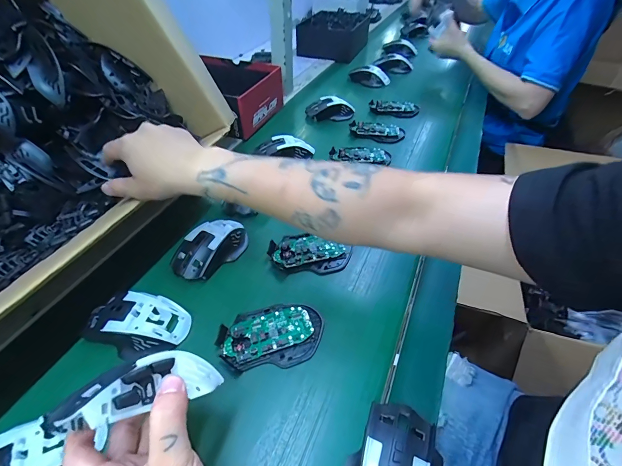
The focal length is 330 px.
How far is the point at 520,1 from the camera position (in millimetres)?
790

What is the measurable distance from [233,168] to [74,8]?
1.214 feet

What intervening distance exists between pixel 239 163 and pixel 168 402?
21.5cm

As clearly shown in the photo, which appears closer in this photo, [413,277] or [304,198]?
[304,198]

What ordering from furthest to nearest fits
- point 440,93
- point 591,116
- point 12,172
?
point 591,116 > point 440,93 > point 12,172

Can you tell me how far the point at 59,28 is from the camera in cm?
45.1

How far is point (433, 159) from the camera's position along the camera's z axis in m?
0.674

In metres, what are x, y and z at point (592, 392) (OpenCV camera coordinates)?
(0.188, 0.107, 0.217)

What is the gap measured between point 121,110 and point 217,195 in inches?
8.79

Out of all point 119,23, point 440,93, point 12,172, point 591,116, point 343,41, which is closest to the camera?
point 12,172

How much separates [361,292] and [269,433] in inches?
8.17

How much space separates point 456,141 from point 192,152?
0.601 metres

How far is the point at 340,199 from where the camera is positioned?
12.05 inches

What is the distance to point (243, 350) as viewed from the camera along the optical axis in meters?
0.352

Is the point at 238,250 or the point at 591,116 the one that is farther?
the point at 591,116

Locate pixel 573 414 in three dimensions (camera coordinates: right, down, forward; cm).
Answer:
(18.5, 12.8, 22.8)

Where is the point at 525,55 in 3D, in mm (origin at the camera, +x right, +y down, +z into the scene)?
(500, -415, 757)

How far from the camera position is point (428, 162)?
26.30 inches

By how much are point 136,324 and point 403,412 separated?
28.8 centimetres

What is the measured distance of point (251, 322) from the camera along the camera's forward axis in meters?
0.378

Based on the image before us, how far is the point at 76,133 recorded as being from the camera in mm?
429

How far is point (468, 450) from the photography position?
40.3cm
